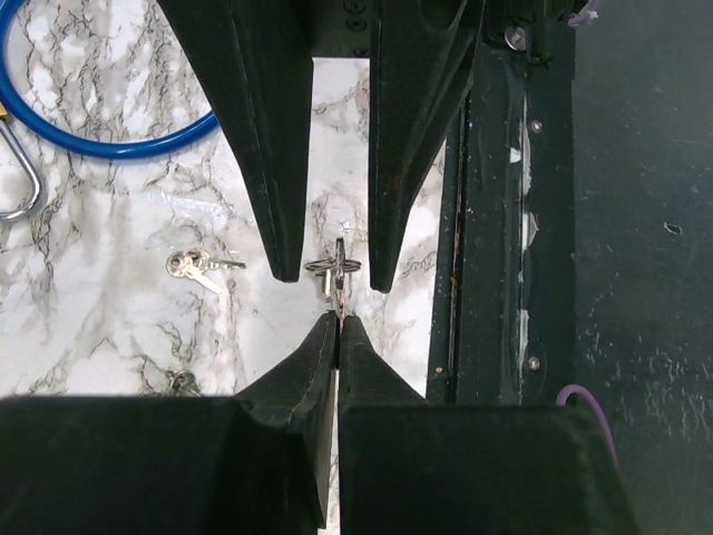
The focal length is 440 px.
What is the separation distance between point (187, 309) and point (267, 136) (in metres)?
0.250

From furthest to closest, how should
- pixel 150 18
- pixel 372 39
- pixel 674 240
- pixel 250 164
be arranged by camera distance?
pixel 674 240 > pixel 150 18 > pixel 250 164 > pixel 372 39

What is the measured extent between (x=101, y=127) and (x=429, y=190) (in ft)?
0.901

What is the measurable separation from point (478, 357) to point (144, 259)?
28.9 cm

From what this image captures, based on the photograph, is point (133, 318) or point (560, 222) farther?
point (560, 222)

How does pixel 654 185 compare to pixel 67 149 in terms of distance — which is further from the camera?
pixel 654 185

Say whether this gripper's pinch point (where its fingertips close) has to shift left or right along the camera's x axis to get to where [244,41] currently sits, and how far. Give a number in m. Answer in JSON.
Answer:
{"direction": "left", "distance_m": 0.019}

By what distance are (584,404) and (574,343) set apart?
0.186 feet

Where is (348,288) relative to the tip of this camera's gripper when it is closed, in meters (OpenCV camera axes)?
(-0.003, -0.006, 0.217)

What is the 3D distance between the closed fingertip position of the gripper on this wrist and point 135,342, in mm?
229

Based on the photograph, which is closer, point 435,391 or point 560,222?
point 435,391

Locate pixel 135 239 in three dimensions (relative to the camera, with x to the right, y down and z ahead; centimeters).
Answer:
(-16.8, -2.5, 32.6)

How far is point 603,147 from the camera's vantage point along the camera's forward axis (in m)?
0.473

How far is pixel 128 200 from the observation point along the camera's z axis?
32.9cm

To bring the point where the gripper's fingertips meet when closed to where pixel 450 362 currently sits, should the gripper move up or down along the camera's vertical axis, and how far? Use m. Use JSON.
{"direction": "down", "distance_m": 0.061}

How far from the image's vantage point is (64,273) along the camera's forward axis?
30.8 cm

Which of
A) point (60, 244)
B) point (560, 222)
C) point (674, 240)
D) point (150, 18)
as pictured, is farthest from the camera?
point (674, 240)

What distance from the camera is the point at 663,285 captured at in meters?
0.464

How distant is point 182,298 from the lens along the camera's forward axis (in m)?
0.328

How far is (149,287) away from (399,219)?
0.266 meters

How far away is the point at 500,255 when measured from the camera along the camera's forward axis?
415mm

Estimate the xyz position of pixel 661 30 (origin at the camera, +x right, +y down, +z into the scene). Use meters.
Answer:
(0.371, -0.297, 0.531)

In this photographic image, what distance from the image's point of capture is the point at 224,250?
0.343 metres

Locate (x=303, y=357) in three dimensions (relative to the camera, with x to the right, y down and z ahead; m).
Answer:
(-0.013, 0.020, 0.104)

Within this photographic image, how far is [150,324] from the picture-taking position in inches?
12.55

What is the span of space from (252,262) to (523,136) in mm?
301

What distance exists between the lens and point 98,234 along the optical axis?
0.319 meters
